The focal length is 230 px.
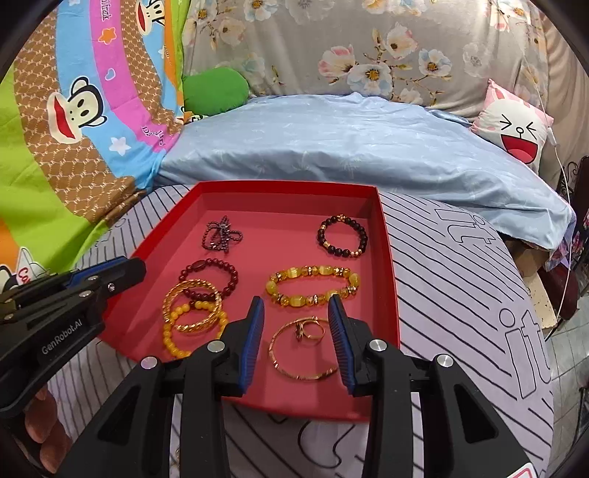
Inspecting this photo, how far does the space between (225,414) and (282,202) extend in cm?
24.6

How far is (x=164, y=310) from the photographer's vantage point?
18.0 cm

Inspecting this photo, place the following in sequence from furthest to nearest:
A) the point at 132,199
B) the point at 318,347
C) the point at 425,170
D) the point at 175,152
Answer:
the point at 175,152 → the point at 132,199 → the point at 425,170 → the point at 318,347

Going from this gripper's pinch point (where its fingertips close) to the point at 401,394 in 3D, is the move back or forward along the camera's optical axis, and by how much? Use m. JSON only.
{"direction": "back", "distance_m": 0.077}

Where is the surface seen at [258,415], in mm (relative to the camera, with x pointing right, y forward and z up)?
(-26, 128, -119)

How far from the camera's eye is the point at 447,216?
0.284 metres

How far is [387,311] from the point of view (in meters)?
0.151

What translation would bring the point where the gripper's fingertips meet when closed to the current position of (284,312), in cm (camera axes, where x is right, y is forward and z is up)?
(-1.2, 6.5, -2.0)

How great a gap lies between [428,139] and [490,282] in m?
0.474

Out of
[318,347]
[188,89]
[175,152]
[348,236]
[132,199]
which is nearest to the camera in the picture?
[318,347]

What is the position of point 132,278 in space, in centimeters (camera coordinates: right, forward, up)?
(-11.0, 12.4, -2.1)

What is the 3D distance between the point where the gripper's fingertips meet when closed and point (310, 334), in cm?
5.9

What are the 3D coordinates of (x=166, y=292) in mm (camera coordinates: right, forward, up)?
(-138, 212, -48)

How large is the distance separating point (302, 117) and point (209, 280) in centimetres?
61.1

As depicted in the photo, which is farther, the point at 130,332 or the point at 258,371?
the point at 130,332

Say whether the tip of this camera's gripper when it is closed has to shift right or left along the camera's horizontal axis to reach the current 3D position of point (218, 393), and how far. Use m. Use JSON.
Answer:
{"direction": "left", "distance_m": 0.027}

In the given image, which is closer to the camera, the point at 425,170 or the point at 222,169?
the point at 425,170

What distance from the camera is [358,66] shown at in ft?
2.609

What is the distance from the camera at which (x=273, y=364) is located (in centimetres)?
15.8

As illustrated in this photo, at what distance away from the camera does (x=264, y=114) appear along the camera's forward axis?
709 mm

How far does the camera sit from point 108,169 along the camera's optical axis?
372 mm

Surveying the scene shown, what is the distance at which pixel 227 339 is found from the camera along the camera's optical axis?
0.281ft

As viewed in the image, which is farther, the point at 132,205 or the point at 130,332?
the point at 132,205

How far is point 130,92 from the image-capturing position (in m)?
0.427

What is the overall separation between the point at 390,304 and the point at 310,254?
114 millimetres

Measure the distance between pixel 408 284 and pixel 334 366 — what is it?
0.359 feet

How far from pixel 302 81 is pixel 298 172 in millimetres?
838
